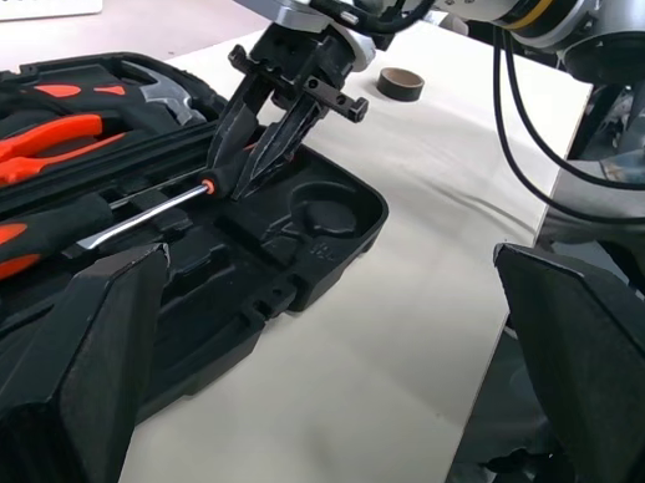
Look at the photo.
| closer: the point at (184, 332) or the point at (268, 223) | the point at (184, 332) |
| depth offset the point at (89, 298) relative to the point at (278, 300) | -168 millimetres |
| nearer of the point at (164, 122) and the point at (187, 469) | the point at (187, 469) |
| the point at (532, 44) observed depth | 342 millimetres |
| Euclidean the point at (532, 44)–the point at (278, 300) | 257 millimetres |
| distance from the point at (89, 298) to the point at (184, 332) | 161 millimetres |
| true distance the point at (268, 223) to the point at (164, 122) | 118 millimetres |
